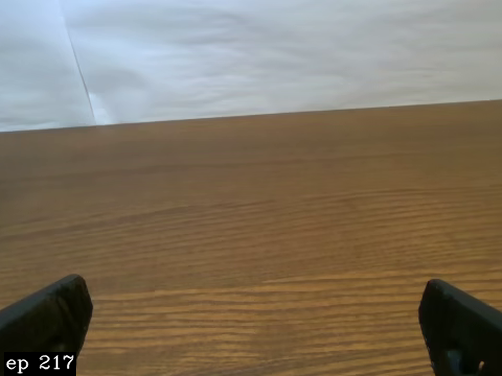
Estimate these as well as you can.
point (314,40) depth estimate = 0.560 m
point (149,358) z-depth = 0.252 m
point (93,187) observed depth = 0.450 m
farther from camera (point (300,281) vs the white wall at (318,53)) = The white wall at (318,53)
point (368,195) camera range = 0.408 m
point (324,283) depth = 0.302 m
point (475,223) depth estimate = 0.359 m
